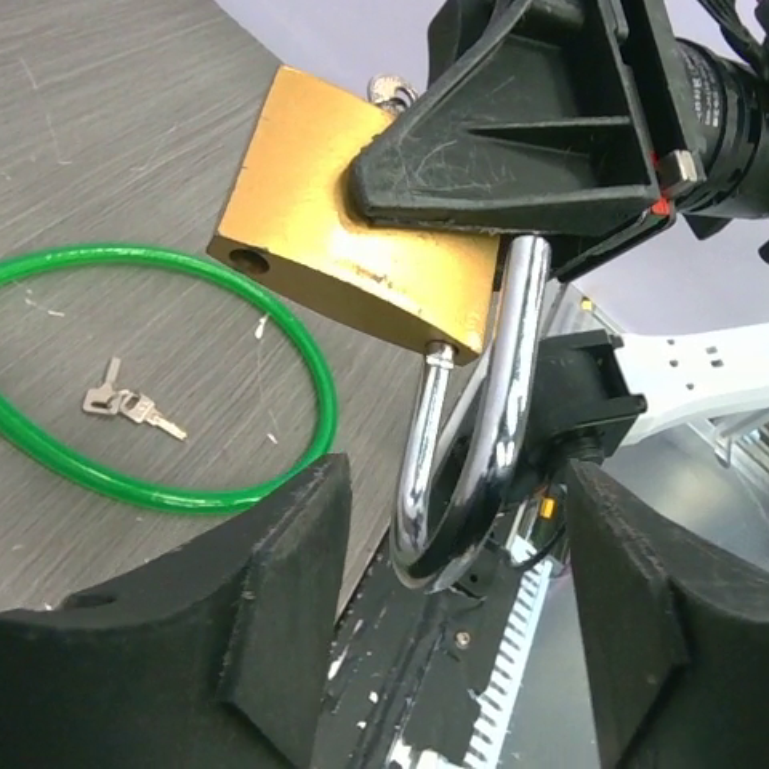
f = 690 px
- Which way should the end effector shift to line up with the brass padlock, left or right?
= left
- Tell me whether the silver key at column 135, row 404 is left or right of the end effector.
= left
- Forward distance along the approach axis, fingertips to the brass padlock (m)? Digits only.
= 0.035
